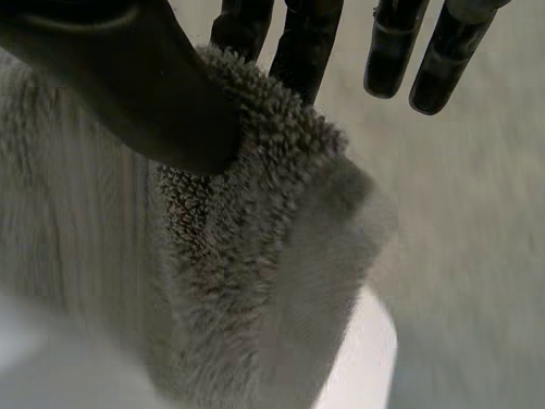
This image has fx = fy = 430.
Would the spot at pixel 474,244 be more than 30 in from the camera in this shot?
No.
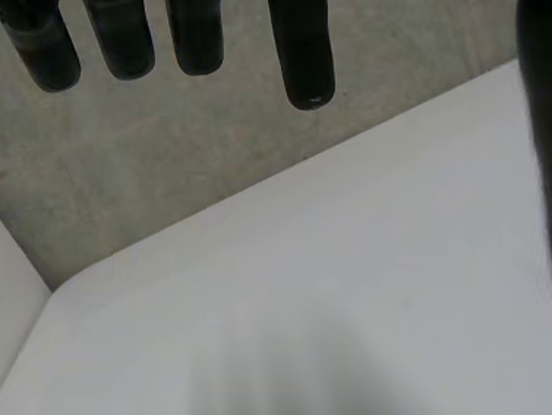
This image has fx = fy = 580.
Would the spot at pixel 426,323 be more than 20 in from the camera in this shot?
No.
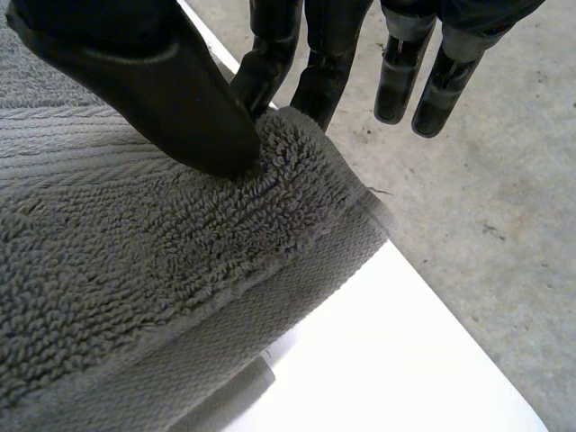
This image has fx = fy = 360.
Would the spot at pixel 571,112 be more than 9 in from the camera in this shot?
Yes.
